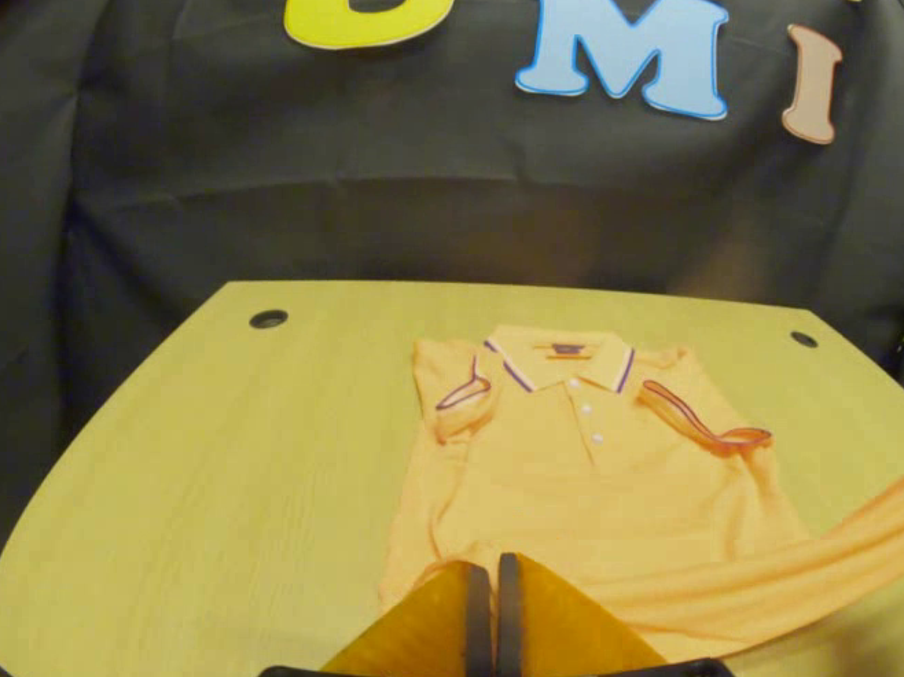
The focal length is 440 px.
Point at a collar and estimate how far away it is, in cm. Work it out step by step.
Position in the image: (518, 341)
Edges: (502, 357), (632, 365)
Size in the image = √((632 − 502)² + (365 − 357)²) = 130 px
Real size ≈ 15.9 cm
Depth = focal length × real size / size in the image = 440 × 15.9 / 130 = 53.8 cm
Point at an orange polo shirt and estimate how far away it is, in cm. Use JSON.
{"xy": [591, 460], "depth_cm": 38.2}
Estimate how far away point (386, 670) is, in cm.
7.3
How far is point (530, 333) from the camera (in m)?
0.572
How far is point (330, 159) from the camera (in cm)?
65.5
